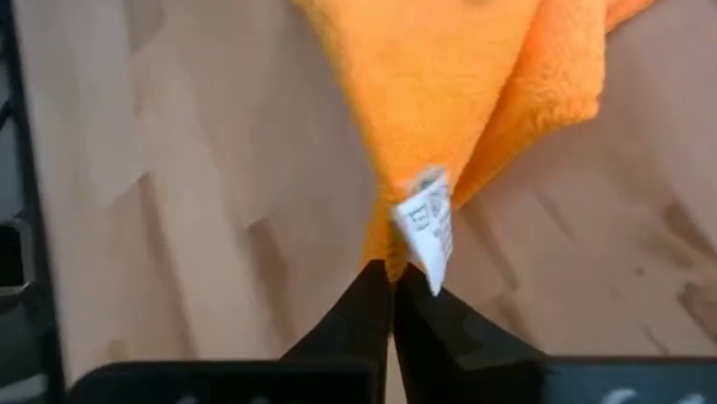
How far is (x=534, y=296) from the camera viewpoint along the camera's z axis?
0.11m

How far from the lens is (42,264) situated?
0.22 m

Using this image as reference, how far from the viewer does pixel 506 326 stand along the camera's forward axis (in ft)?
0.37

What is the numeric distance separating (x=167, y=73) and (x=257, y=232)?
0.337ft

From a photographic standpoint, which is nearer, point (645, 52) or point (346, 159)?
point (645, 52)

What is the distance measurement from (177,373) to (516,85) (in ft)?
0.35

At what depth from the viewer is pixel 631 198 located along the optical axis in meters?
0.10

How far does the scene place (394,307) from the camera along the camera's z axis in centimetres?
8.8

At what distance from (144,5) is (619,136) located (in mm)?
234

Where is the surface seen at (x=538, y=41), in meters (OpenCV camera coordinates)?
(0.048, -0.043, 0.108)

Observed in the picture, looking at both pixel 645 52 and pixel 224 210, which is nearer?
pixel 645 52

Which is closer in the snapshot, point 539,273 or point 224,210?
point 539,273

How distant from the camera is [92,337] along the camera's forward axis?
194 mm

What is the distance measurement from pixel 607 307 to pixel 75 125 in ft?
0.89

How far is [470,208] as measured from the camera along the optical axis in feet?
0.40

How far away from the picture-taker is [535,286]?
111 millimetres

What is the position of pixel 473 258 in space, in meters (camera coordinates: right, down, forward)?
(0.034, 0.017, 0.120)
